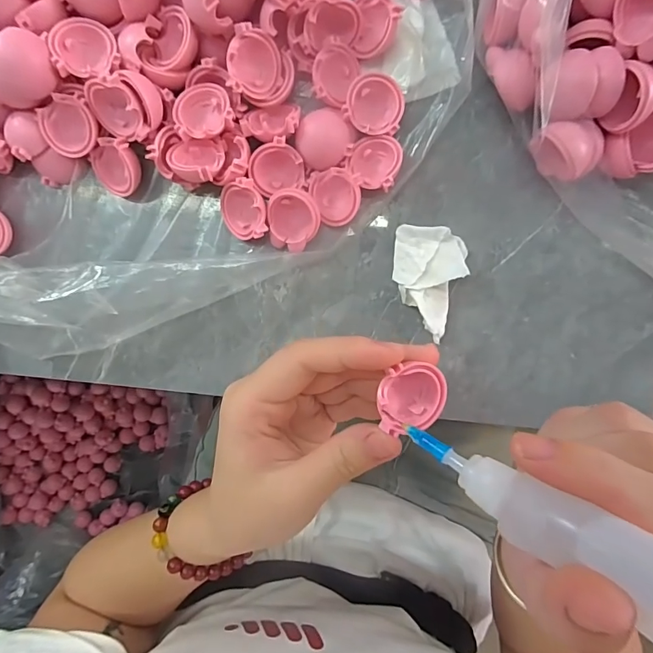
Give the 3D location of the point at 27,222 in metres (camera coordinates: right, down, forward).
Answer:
(-0.175, -0.061, 0.253)

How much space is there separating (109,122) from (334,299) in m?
0.149

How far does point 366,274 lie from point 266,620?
21.8cm

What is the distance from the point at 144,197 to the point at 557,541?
0.248 metres

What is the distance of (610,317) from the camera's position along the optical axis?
9.62 inches

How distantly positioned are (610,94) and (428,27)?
0.320 ft

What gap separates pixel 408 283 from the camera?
0.236m

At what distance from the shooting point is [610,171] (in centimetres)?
22.2

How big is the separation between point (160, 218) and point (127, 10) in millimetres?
99

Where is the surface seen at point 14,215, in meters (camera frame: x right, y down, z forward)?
(-0.182, -0.065, 0.252)

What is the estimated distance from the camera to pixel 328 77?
228 mm

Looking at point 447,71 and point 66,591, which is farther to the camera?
point 66,591

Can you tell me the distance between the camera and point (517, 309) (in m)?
0.247

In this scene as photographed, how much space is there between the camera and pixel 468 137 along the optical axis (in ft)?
0.785

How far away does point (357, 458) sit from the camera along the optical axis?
0.178 meters

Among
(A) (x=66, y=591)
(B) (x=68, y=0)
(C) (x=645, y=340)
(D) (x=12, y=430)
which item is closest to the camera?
(B) (x=68, y=0)

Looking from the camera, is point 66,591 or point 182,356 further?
point 66,591

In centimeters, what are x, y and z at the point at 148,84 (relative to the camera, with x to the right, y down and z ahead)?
(-8.9, -12.1, 21.6)

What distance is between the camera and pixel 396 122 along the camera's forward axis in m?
0.226

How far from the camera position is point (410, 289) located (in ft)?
0.776

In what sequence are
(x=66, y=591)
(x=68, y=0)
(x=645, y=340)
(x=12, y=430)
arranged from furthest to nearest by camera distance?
(x=12, y=430) > (x=66, y=591) > (x=645, y=340) > (x=68, y=0)

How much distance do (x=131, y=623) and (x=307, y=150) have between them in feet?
1.053
